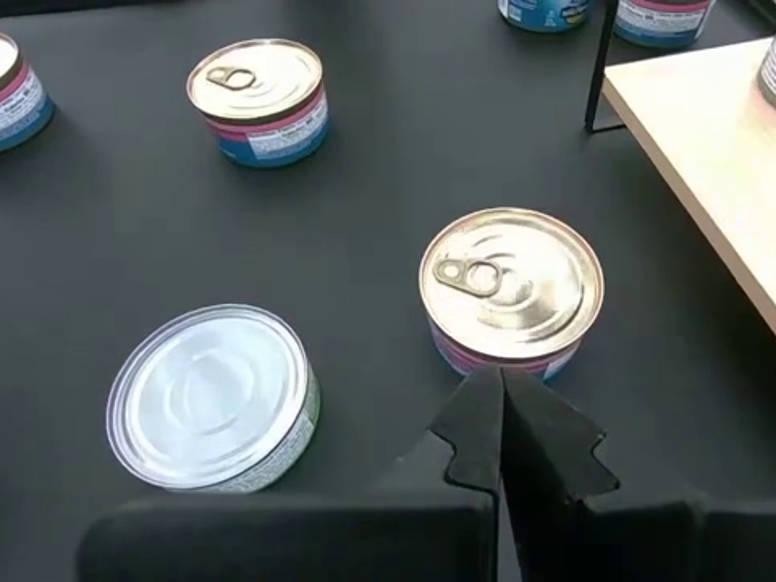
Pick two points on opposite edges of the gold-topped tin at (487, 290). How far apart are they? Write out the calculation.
Physical size ≈ 8.5 cm
Edges: (418, 288), (604, 295)
Size in the image = √((604 − 418)² + (295 − 288)²) = 186 px
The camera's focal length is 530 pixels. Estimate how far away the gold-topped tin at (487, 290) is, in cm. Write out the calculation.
Depth = focal length × physical size ÷ size in the image = 530 × 8.5 ÷ 186 = 24.2 cm
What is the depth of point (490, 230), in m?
0.259
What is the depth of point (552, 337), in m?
0.229
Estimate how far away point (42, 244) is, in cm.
31.4
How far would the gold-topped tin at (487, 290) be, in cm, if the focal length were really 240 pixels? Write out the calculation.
Depth = focal length × physical size ÷ size in the image = 240 × 8.5 ÷ 186 = 11.0 cm
